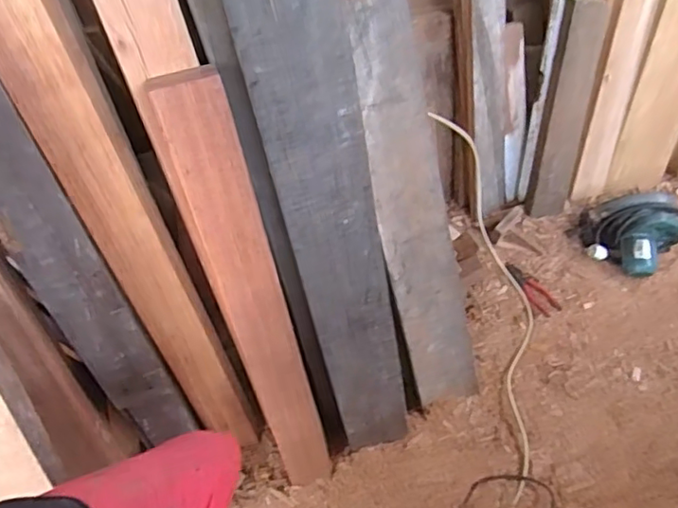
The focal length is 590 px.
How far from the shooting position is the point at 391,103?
1.09m

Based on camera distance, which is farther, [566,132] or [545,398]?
[566,132]

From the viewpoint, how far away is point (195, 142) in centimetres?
84.3

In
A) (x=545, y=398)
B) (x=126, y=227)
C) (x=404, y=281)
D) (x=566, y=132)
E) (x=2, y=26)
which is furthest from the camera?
(x=566, y=132)

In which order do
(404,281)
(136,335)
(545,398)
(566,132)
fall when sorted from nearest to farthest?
(136,335)
(404,281)
(545,398)
(566,132)

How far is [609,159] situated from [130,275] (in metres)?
1.39

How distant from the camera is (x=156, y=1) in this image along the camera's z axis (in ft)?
2.49

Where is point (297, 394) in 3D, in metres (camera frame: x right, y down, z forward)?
(-0.085, 0.289, 1.206)

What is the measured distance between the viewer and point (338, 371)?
1208 millimetres

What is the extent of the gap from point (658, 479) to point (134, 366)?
1.19 meters

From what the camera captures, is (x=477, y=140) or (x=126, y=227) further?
(x=477, y=140)

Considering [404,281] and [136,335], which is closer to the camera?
[136,335]

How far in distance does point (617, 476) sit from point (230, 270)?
1032 millimetres

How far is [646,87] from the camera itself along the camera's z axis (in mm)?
1621

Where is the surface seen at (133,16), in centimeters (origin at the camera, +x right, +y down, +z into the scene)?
(-26.6, -30.6, 75.9)

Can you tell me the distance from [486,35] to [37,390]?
135.5 cm

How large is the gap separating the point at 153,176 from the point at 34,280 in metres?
0.64

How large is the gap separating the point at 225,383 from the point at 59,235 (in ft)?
1.62

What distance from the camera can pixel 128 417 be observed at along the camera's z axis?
1.21 m

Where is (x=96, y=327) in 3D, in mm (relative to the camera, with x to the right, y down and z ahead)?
(-445, 135, 1078)

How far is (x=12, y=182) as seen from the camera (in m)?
0.89

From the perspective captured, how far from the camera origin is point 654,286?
1.61m

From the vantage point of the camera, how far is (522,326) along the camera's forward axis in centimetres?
156.7
